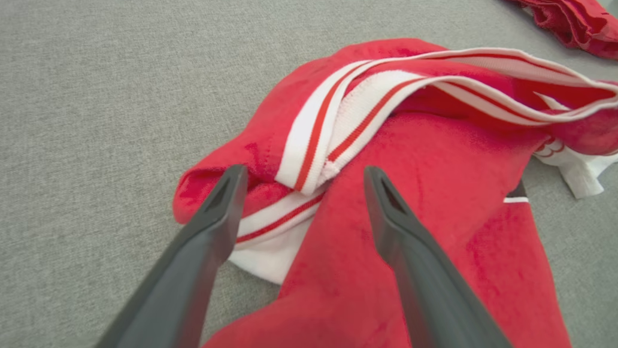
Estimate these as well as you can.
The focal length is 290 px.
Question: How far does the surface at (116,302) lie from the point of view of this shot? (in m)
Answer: 0.122

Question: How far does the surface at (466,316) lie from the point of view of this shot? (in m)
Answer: 0.060

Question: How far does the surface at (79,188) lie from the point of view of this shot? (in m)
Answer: 0.140

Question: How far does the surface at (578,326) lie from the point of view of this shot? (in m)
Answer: 0.177

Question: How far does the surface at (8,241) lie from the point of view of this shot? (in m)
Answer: 0.122

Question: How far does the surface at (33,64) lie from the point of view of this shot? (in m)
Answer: 0.170

